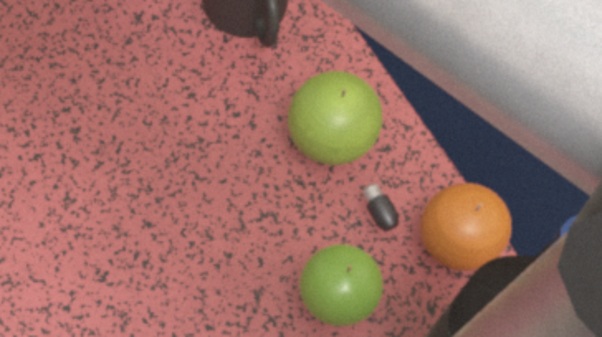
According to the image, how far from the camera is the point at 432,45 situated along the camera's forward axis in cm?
36.8

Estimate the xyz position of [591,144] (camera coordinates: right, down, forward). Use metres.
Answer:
(0.078, -0.006, 0.338)

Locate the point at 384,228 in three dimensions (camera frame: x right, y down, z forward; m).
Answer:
(0.068, 0.050, 0.992)

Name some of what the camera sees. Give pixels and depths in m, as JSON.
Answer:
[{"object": "plug", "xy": [381, 208], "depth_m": 0.991}]

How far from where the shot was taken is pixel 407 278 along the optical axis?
3.240 feet

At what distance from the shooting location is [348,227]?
1001 millimetres

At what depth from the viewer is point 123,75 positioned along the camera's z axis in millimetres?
1036

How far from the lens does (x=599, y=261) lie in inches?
12.67

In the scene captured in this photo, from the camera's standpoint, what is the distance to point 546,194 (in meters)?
1.895

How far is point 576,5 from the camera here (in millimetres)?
337

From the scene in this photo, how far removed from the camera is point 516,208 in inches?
73.86
